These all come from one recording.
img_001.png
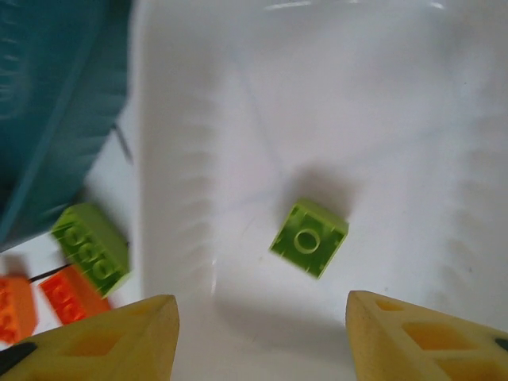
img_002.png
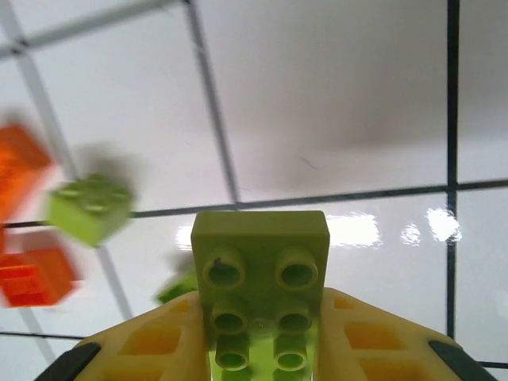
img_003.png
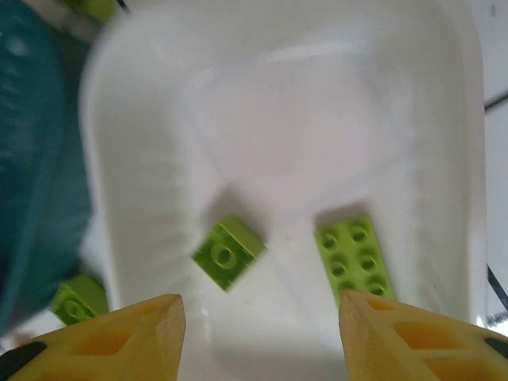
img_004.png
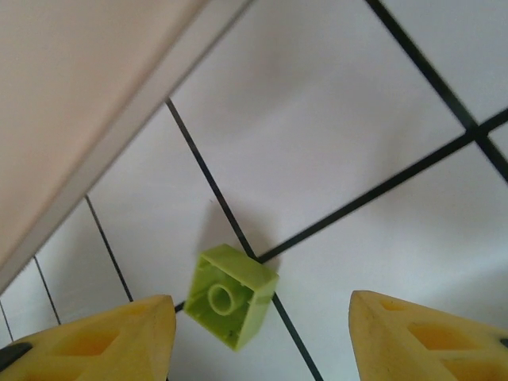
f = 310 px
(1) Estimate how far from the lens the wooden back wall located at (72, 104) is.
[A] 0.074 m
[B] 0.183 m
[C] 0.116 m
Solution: B
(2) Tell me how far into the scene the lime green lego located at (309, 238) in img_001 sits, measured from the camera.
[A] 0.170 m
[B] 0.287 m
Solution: A
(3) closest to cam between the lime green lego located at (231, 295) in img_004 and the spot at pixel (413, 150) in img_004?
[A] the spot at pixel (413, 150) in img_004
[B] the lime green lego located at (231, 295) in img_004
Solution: A
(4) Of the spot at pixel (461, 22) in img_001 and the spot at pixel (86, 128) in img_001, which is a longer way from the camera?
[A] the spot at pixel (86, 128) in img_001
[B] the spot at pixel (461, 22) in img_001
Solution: A
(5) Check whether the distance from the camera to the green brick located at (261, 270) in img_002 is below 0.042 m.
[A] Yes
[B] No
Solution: B
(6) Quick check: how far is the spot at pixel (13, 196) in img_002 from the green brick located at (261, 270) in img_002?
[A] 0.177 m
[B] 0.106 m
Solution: A
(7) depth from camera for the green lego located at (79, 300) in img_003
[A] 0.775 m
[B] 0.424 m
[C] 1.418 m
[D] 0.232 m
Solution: D
